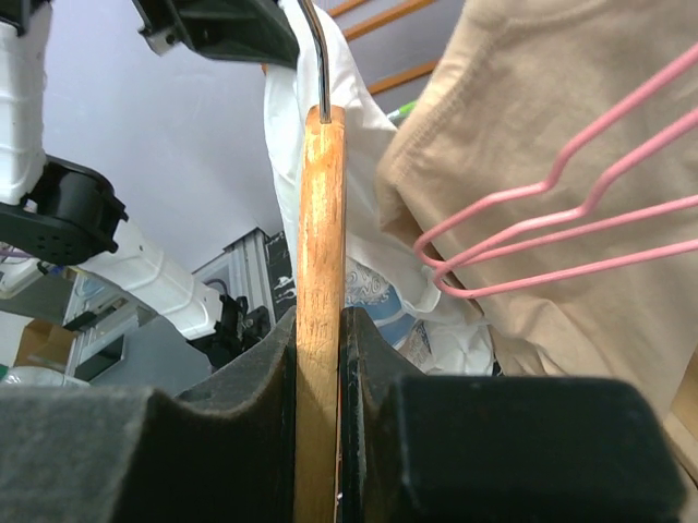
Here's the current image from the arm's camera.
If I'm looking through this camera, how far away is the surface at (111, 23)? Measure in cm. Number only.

59.9

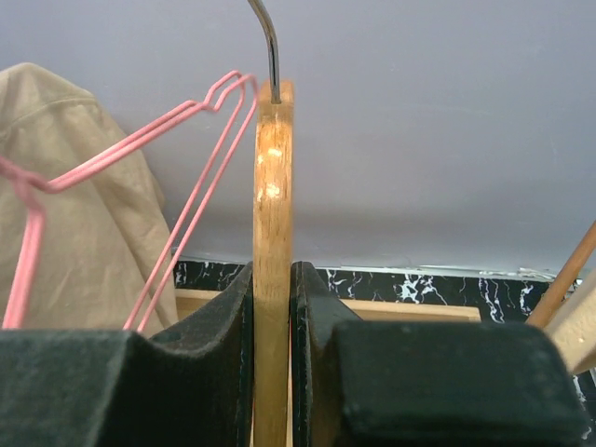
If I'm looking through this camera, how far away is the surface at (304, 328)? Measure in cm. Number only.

8.0

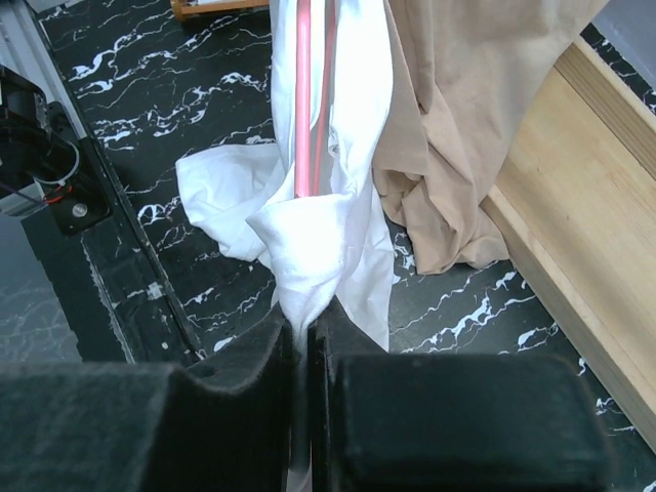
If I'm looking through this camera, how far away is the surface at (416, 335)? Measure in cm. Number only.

48.1

